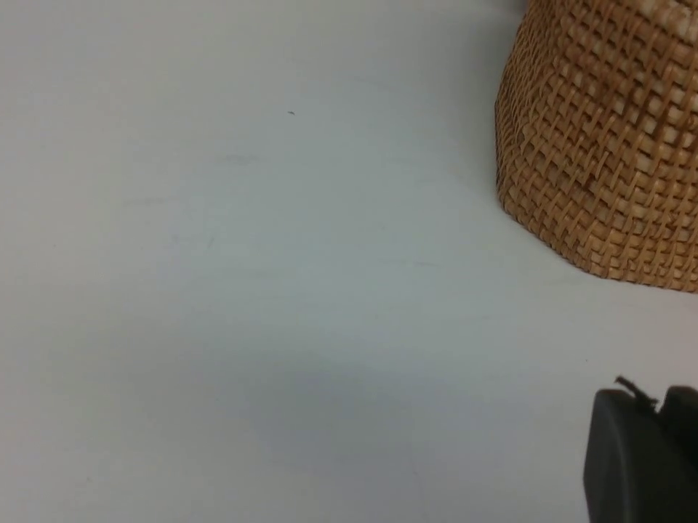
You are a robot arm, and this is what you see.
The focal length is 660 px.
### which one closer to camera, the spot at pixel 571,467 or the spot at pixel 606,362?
The spot at pixel 571,467

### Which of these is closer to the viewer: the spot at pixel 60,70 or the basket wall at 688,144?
The basket wall at 688,144

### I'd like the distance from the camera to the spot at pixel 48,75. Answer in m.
0.335 m

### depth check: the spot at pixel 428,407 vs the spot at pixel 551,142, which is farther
The spot at pixel 551,142

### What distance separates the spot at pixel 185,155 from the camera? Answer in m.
0.313 m

